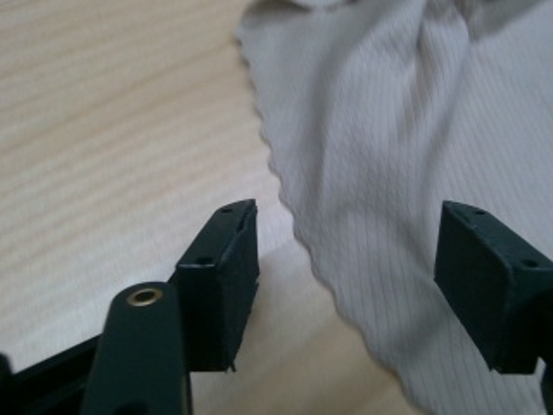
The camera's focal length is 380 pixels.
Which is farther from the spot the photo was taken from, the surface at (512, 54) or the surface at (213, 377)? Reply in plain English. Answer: The surface at (512, 54) is the farther one.
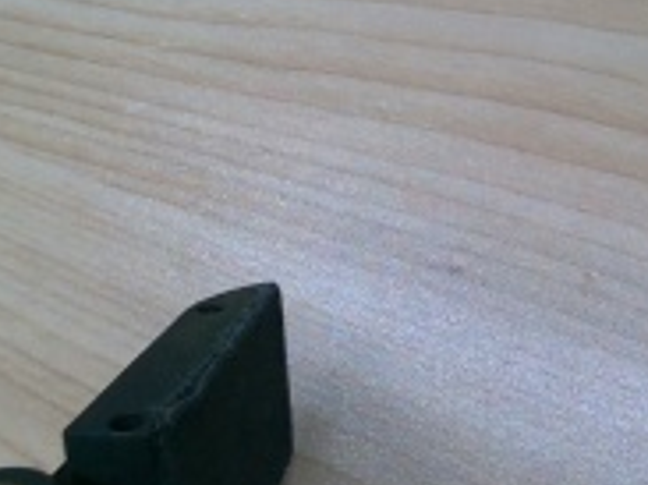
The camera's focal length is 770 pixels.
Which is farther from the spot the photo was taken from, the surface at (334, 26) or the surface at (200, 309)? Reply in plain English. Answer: The surface at (334, 26) is the farther one.
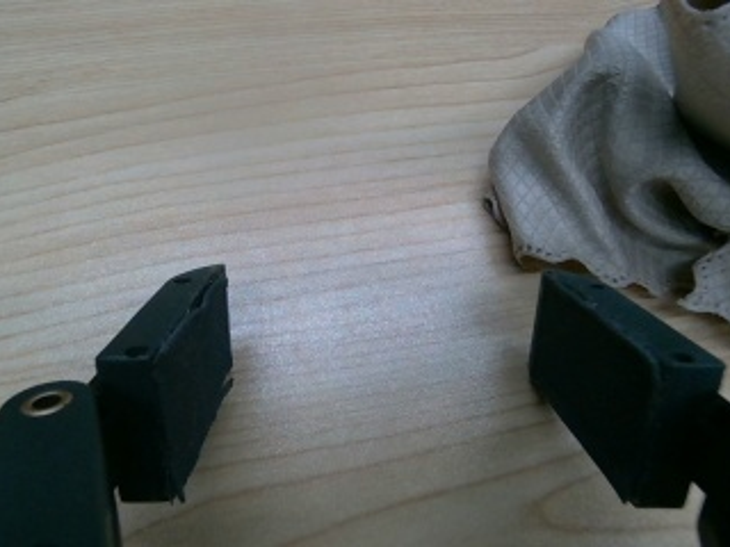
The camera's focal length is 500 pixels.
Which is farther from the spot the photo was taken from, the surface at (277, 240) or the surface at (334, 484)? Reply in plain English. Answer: The surface at (277, 240) is the farther one.
